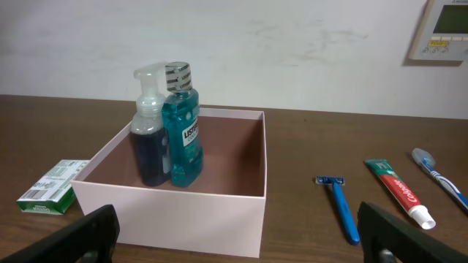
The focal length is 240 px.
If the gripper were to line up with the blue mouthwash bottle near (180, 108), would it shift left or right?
left

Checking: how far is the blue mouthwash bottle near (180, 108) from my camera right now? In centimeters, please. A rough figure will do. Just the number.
30

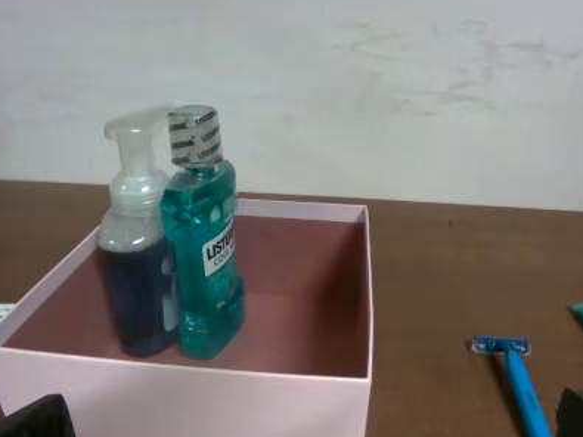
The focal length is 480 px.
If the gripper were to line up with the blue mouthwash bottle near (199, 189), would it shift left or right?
left

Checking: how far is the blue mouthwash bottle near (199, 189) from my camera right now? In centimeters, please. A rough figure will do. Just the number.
30

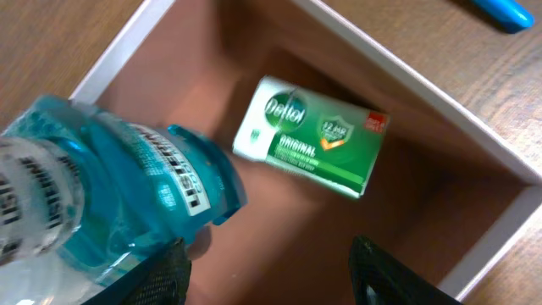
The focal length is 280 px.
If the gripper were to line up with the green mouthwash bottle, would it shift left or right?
left

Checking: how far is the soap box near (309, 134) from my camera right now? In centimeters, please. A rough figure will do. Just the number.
18

